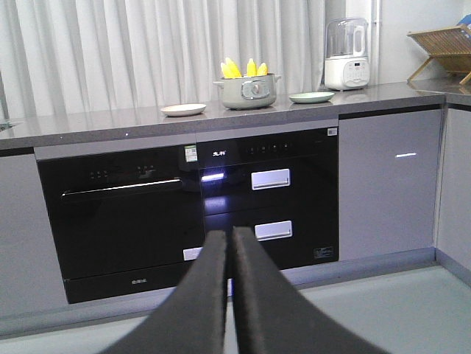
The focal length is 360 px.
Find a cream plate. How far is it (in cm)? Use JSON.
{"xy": [183, 109], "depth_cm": 161.1}
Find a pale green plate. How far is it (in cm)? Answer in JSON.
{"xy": [311, 97], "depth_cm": 152.9}
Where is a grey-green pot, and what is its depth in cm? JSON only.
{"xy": [249, 91], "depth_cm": 147.6}
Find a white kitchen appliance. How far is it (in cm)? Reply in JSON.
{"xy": [346, 54], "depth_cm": 190.9}
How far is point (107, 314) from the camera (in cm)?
155.9
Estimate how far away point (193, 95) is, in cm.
197.7
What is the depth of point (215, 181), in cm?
147.4
